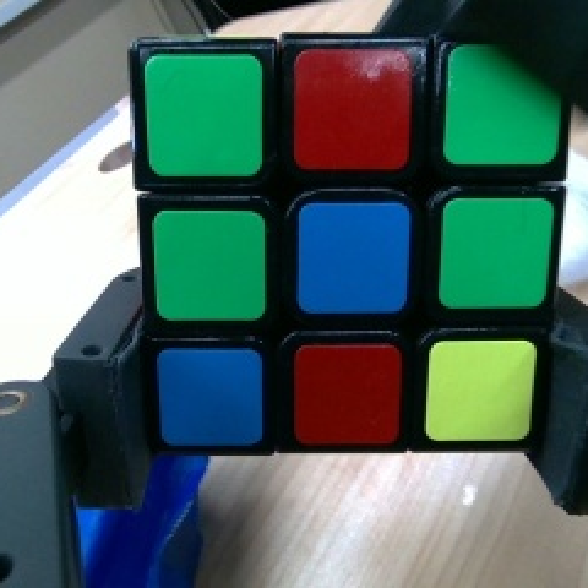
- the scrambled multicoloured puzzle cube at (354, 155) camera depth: 7.3 cm
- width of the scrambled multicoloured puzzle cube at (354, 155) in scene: 5.8 cm
